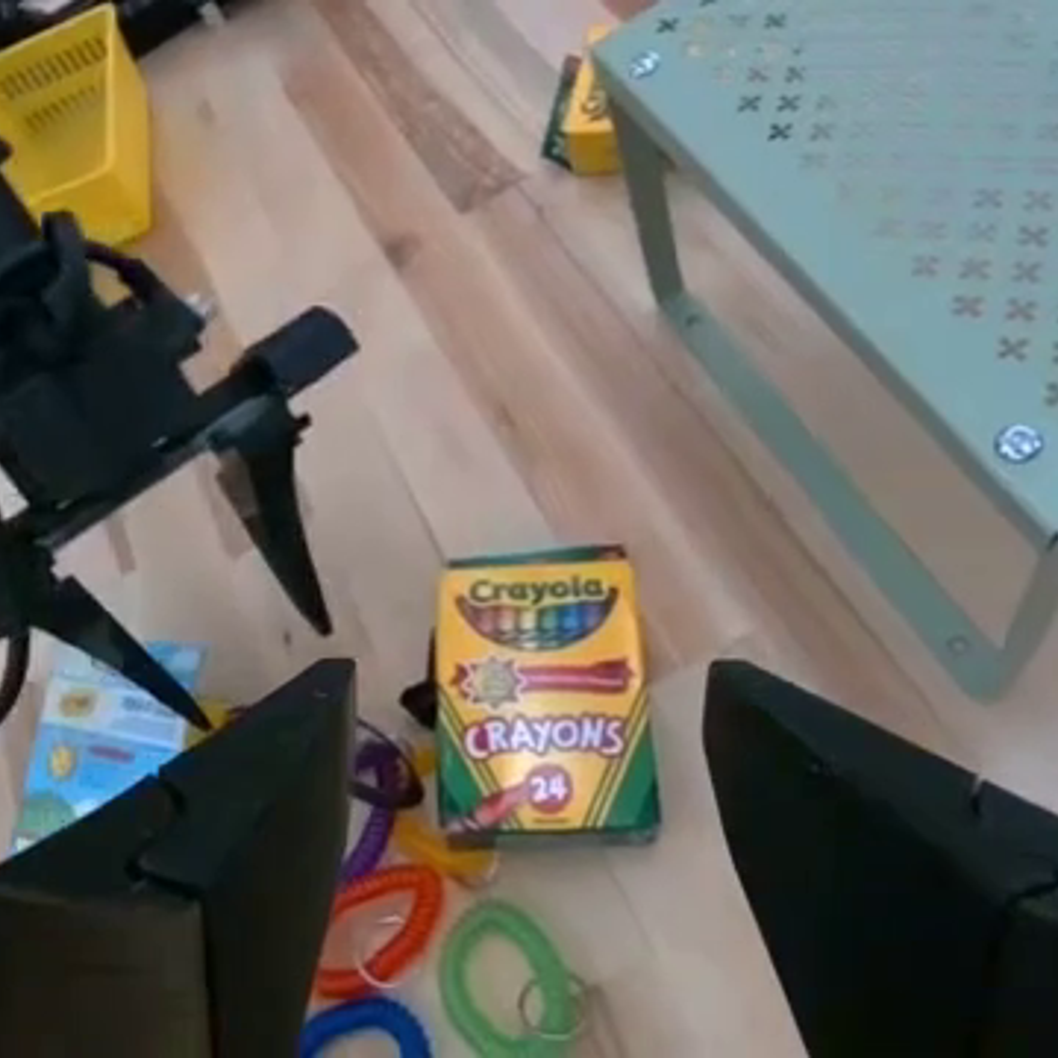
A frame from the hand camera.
Longest visible extent of the Crayola box @ (548,759) in cm?
=> 10.1
Any idea how wide the Crayola box @ (548,759) is in cm?
=> 7.0
Need depth of the Crayola box @ (548,759) from the camera. [cm]
=> 32.0
